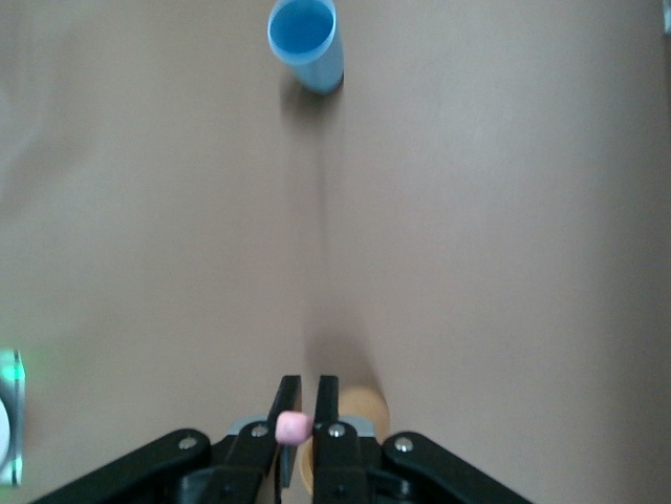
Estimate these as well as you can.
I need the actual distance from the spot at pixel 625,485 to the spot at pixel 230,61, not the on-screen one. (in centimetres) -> 70.7 centimetres
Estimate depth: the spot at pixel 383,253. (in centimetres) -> 50.4 centimetres
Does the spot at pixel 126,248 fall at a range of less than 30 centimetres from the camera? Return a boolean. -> false
